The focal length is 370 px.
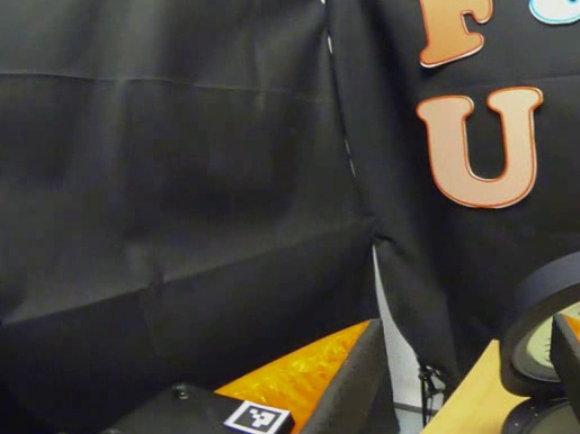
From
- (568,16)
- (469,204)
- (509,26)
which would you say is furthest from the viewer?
(469,204)

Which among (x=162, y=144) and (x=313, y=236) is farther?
(x=313, y=236)

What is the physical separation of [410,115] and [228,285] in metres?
0.732

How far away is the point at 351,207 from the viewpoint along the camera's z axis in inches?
42.77

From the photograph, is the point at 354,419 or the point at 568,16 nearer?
the point at 354,419

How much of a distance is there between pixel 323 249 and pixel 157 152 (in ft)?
1.731

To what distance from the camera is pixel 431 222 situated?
103.9 centimetres

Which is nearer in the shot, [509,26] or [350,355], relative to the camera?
[350,355]

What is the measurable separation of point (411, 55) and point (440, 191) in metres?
0.466

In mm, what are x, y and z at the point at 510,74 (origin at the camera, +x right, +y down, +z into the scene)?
(500, -390, 670)

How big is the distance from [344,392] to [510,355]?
0.283 metres

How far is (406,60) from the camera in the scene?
91.8 cm

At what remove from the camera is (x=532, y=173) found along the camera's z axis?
2.264 feet

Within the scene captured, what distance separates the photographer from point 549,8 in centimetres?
54.4

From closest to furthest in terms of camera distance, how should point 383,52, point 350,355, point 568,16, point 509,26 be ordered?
point 350,355
point 568,16
point 509,26
point 383,52

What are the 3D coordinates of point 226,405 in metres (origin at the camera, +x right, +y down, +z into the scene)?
(-0.026, 0.060, 0.091)

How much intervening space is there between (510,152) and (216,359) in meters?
0.851

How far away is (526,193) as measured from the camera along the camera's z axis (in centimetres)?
71.7

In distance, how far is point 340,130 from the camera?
109.6cm

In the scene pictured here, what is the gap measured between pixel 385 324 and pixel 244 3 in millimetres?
1215

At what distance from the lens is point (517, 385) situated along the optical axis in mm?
309

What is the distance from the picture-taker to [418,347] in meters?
1.123

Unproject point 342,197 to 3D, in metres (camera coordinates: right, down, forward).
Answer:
(0.158, -0.066, 1.066)
